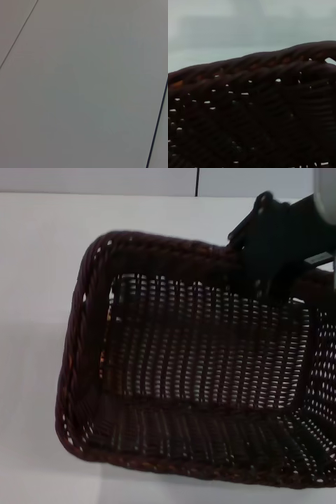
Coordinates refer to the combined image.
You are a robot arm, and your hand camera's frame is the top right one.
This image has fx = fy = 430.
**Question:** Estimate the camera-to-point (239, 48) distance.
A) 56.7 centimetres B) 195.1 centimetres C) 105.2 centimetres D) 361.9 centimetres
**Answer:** A) 56.7 centimetres

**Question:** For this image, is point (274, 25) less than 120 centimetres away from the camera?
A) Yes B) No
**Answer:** A) Yes

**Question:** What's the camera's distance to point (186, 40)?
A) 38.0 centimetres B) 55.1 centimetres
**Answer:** B) 55.1 centimetres

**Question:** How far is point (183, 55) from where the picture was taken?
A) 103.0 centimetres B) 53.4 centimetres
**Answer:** B) 53.4 centimetres

